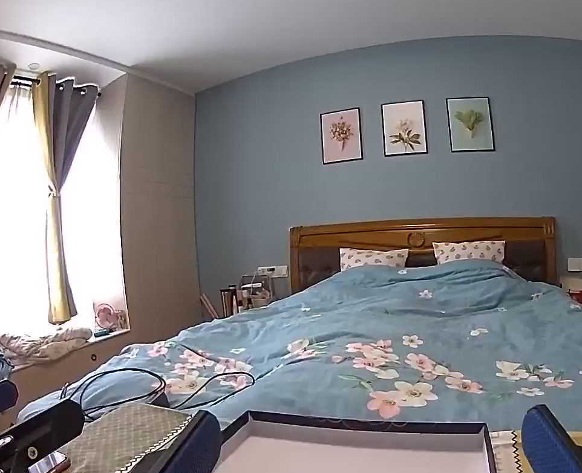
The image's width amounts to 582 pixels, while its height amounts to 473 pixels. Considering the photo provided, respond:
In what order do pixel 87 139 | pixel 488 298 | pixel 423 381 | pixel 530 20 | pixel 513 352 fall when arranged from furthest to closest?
1. pixel 87 139
2. pixel 530 20
3. pixel 488 298
4. pixel 513 352
5. pixel 423 381

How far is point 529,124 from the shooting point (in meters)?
2.022

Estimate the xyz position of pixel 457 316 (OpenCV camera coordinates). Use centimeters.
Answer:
(63.9, 30.0, 131.0)

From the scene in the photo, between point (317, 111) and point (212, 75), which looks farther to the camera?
point (212, 75)

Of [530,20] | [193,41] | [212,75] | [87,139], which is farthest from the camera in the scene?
[212,75]

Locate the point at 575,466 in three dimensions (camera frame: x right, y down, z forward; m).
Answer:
(0.063, 0.050, 0.053)

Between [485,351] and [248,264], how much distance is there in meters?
2.216

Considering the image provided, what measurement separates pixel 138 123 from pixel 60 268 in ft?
3.884

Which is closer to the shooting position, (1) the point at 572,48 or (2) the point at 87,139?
(1) the point at 572,48

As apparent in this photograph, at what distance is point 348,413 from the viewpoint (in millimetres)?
582

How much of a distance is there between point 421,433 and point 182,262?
2.837 m

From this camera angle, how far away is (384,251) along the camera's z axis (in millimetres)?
2318

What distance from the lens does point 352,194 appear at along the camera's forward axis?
256.3 cm

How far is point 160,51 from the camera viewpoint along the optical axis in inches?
92.68

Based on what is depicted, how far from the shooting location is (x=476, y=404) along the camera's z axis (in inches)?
21.85

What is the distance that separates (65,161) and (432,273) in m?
2.633

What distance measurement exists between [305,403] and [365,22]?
241.2 cm

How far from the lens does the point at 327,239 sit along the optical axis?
2549 millimetres

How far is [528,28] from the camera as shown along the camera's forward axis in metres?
1.907

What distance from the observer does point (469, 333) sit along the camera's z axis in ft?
3.546

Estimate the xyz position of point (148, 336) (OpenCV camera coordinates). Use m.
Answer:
(-1.089, 0.685, 2.571)

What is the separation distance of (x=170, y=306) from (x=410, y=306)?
2.014 metres

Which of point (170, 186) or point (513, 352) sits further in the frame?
point (170, 186)
